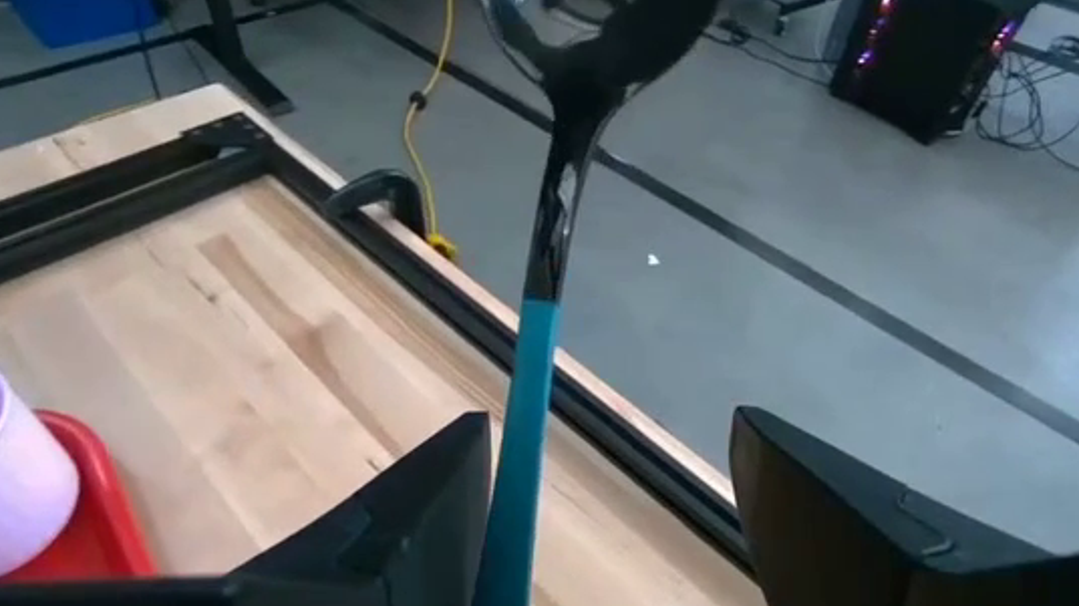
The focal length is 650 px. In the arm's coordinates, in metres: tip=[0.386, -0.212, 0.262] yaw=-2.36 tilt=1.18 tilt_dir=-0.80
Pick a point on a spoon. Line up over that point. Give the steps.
Spoon: pixel (534, 363)
Spot straight below the gripper: below the image
Error right in the image ≈ -0.013 m
Error up in the image ≈ 0.004 m
Image right, in the arm's axes = (cos(yaw), sin(yaw)) = (cos(-2.36), sin(-2.36)) = (-0.710, -0.704)
Image up, in the arm's axes = (-sin(yaw), cos(yaw)) = (0.704, -0.710)
Move = error right × image right + error up × image up = -0.013 × (-0.710, -0.704) + 0.004 × (0.704, -0.710) = (0.012, 0.006) m
Goal = tip + move = (0.386, -0.212) + (0.012, 0.006) = (0.398, -0.206) m
Length of the move = √(0.012² + 0.006²) = 0.013 m
Lined up to begin with (within 0.02 m)? 0.013 < 0.02, so yes
